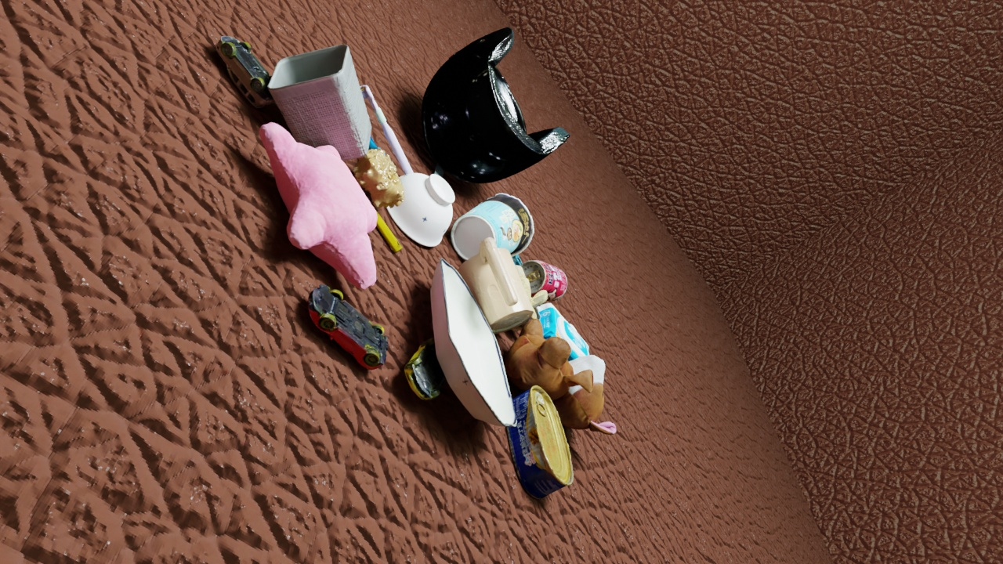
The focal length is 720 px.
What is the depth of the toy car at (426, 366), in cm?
81.8
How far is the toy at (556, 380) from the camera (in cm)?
106.4
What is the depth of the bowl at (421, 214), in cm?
104.0
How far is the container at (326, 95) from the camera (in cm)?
87.4
